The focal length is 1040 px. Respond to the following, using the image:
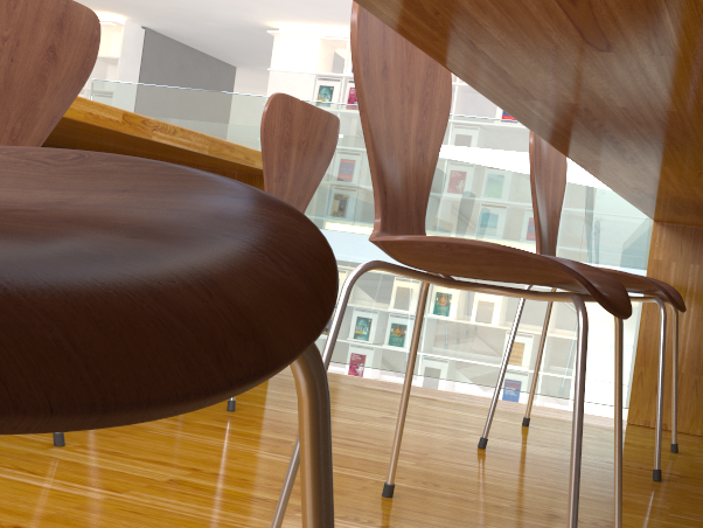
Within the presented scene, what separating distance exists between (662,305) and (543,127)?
0.91 metres

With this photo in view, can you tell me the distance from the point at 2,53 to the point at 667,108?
36.9 inches

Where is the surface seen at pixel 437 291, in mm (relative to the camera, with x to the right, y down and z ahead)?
(250, 80, 2997)

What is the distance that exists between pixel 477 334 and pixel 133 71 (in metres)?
8.38

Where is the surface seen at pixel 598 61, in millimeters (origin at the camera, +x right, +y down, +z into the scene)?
(205, -169, 847)

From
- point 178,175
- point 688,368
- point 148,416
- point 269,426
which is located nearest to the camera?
point 148,416

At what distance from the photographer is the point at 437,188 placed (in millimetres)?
3005

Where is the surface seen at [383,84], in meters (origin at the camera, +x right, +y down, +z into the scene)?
(0.04, -0.23, 1.34)

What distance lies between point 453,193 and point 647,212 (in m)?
0.68

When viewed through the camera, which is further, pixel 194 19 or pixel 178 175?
pixel 194 19

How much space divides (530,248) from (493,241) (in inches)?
4.3

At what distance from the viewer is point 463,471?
1876 mm

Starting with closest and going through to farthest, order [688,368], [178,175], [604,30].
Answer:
1. [178,175]
2. [604,30]
3. [688,368]

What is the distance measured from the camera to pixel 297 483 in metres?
1.64

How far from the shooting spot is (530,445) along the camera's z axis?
88.1 inches

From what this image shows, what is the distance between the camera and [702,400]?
269cm

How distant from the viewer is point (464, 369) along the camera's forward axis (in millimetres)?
2967

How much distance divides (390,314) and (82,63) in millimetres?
1548

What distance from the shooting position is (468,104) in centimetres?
1134

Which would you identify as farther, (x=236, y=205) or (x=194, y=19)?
(x=194, y=19)

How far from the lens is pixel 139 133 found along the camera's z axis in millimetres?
2320

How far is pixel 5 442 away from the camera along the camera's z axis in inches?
66.8

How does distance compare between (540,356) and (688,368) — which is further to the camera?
(688,368)
